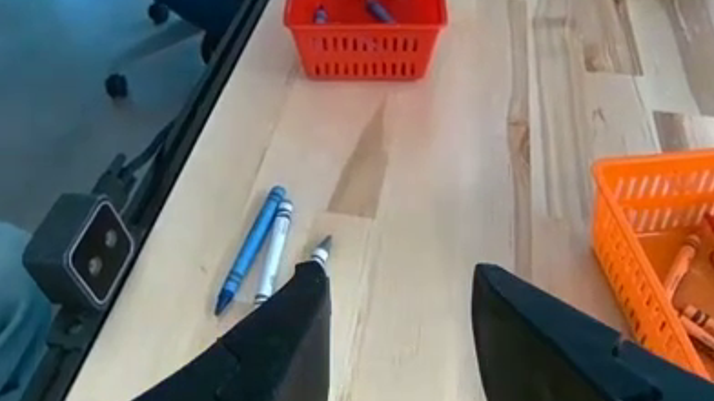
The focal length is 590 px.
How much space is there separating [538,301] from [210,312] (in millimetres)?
262

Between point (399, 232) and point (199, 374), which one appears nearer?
point (199, 374)

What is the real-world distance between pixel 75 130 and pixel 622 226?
1.651m

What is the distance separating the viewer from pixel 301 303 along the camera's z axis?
0.085 meters

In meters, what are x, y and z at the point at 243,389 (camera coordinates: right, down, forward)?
(-0.012, 0.020, 0.061)

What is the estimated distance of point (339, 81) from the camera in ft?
1.478

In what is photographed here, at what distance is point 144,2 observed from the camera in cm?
208.7

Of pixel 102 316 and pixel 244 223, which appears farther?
pixel 244 223

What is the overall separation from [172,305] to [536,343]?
28.1cm

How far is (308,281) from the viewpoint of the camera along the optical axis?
0.311ft

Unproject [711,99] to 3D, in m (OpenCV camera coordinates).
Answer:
(0.262, -0.075, 0.433)

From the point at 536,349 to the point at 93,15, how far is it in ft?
7.459

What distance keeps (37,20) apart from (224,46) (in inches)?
74.49

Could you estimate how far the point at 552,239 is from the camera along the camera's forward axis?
13.86 inches

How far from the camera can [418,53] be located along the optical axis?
1.391 ft

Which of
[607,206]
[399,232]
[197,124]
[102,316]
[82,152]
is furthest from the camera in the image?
[82,152]

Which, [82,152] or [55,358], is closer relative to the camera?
[55,358]

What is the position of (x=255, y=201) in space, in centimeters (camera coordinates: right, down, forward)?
(-6.4, 0.0, 37.4)

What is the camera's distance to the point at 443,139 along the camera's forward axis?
16.06 inches

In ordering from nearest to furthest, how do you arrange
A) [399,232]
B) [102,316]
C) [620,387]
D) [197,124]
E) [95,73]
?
[620,387]
[102,316]
[399,232]
[197,124]
[95,73]

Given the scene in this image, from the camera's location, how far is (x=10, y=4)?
2086mm

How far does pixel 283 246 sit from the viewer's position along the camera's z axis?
1.148 feet

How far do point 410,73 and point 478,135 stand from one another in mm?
73
